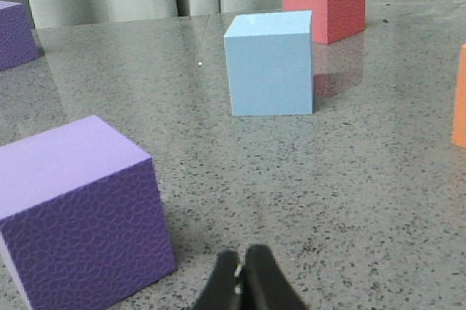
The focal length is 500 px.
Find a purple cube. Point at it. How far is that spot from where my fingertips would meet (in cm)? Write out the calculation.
Where the fingertips would meet: pixel (252, 286), depth ≈ 11.7 cm
Purple cube: pixel (69, 196), depth ≈ 18.5 cm
Forward = object depth - fingertip depth = 18.5 - 11.7 = 6.8 cm
Right of the fingertips ≈ -6.6 cm
Down from the fingertips ≈ -1.5 cm
Straight-line distance = sqrt(forward^2 + right^2 + down^2) = sqrt(6.8^2 + (-6.6)^2 + (-1.5)^2) = 9.6 cm
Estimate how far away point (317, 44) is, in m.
0.505
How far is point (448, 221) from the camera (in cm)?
24.2
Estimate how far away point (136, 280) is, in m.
0.216
